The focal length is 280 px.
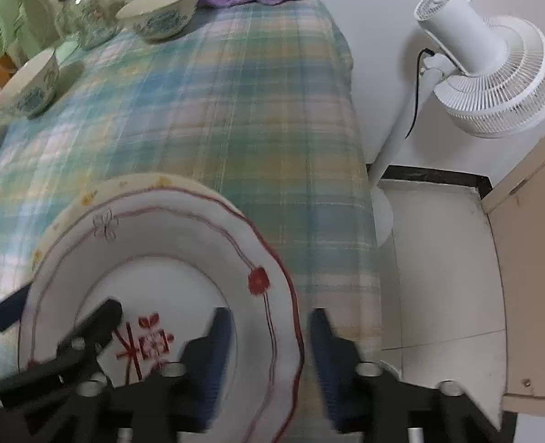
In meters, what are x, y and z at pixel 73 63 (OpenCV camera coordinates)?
(-0.363, -0.303, 0.358)

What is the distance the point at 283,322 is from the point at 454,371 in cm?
103.6

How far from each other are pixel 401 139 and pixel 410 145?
1.066ft

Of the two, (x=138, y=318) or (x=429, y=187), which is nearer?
(x=138, y=318)

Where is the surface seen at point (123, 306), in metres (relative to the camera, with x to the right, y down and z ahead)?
(-0.090, 0.050, 0.146)

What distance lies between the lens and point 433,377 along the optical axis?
75.7cm

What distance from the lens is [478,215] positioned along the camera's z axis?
982 millimetres

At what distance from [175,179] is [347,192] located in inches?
4.95

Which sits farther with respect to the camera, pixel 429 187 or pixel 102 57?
pixel 429 187

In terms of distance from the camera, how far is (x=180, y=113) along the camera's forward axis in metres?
0.259

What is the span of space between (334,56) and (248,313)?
0.308 meters

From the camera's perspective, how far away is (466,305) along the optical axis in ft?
2.766

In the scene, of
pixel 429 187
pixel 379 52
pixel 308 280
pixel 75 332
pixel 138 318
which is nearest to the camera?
pixel 75 332

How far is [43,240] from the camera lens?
153mm

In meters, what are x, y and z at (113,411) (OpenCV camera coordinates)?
(-0.046, 0.053, 0.056)

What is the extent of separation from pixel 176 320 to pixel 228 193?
0.108 m

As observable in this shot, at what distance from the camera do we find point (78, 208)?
6.40 inches

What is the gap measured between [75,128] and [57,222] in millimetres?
184

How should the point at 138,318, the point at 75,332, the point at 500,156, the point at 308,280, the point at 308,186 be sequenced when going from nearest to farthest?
the point at 75,332, the point at 138,318, the point at 308,280, the point at 308,186, the point at 500,156

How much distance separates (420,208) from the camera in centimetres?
100.8

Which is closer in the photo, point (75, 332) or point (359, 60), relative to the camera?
point (75, 332)

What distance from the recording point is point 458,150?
836 mm

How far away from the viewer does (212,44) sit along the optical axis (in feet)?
1.032
